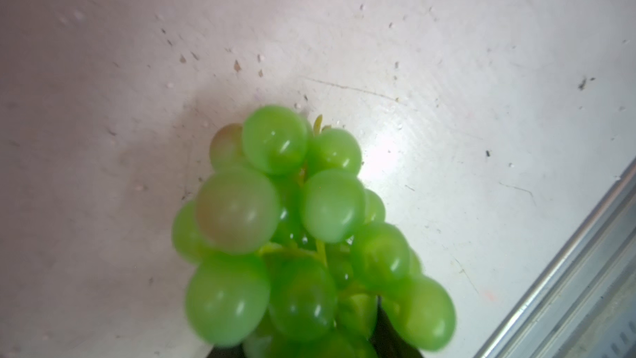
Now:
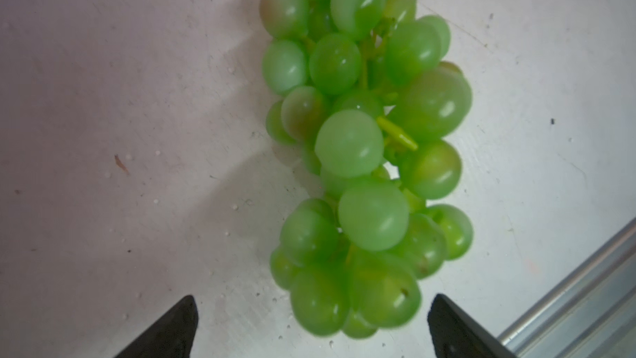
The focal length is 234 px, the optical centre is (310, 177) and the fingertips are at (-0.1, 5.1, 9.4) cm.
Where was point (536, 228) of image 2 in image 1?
[487, 260]
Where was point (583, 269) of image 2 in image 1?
[543, 278]
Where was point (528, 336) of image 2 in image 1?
[496, 356]
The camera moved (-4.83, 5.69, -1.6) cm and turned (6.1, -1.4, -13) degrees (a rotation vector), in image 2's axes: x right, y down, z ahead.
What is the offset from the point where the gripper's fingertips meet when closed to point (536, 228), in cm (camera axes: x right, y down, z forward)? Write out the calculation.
Match in image 1: (487, 260)
Lens distortion: small
Corrected for the turn = (487, 260) rotated by (-6.1, 1.4, 13) degrees = (478, 333)
Disparity in y = 333 - 228 = 105 px
Pixels from centre = 333 - 177 = 156 px
Depth = (focal length · move down - pixels from centre · move ahead) / disparity = (234 · 5.69 - 156 · (-1.6)) / 105 = (1331.46 - (-249.6)) / 105 = 1581.06 / 105 = 15.1 cm
Right of the camera ≈ 14.6 cm
Down from the camera ≈ 3.0 cm
From the fingertips = (right, down, depth) - fingertips = (14.6, 3.0, 15.1) - (-0.1, 5.1, 9.4) = (14.7, -2.1, 5.7) cm
Would closing now pinch that exact spot? no
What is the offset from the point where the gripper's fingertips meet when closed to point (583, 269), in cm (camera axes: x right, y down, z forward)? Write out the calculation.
Match in image 1: (543, 278)
Lens distortion: small
Corrected for the turn = (543, 278) rotated by (-6.1, 1.4, 13) degrees = (537, 369)
Disparity in y = 369 - 269 = 100 px
Pixels from centre = 369 - 177 = 192 px
Depth = (focal length · move down - pixels from centre · move ahead) / disparity = (234 · 5.69 - 192 · (-1.6)) / 100 = (1331.46 - (-307.2)) / 100 = 1638.66 / 100 = 16.4 cm
Right of the camera ≈ 19.2 cm
Down from the camera ≈ 6.1 cm
From the fingertips = (right, down, depth) - fingertips = (19.2, 6.1, 16.4) - (-0.1, 5.1, 9.4) = (19.3, 1.0, 7.0) cm
Would closing now pinch that exact spot? no
